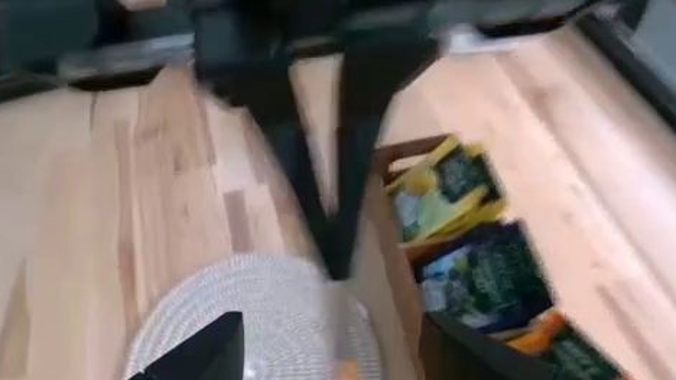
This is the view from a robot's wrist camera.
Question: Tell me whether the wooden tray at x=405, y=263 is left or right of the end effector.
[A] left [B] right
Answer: B

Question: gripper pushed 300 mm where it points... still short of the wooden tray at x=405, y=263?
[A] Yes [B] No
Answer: B

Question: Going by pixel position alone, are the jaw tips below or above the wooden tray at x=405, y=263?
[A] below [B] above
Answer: A

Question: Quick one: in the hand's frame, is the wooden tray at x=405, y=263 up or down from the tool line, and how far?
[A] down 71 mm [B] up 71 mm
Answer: A

